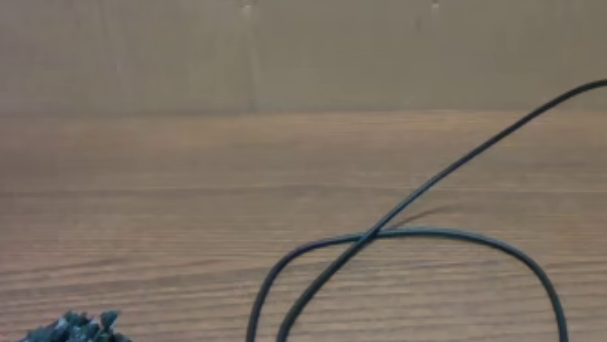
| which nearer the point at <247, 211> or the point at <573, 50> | point at <247, 211> |
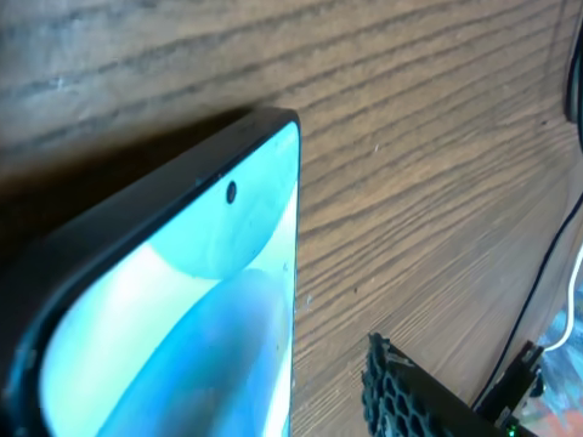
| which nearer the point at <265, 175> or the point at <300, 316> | point at <265, 175> |
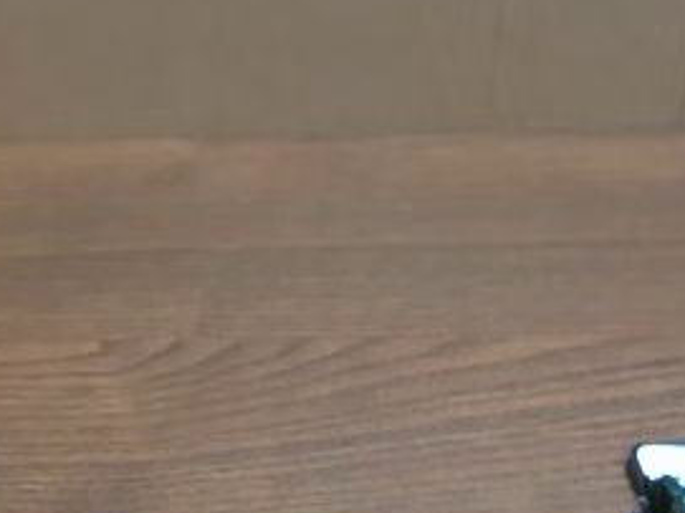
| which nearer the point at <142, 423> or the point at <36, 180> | point at <142, 423> |
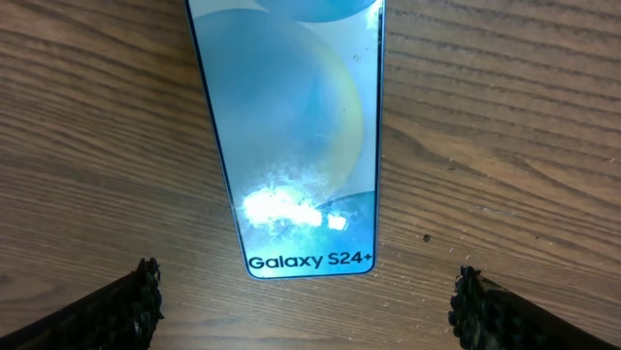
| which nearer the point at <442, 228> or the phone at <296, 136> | phone at <296, 136> |
